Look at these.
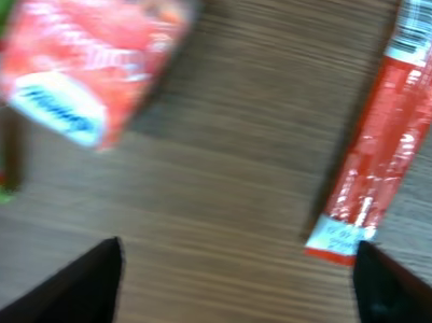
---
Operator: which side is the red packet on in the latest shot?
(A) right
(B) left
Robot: B
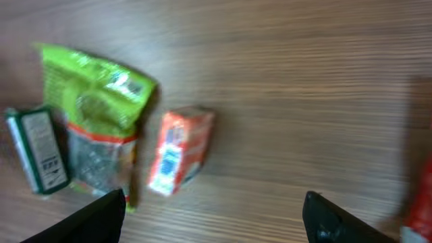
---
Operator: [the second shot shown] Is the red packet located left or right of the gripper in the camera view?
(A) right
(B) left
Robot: A
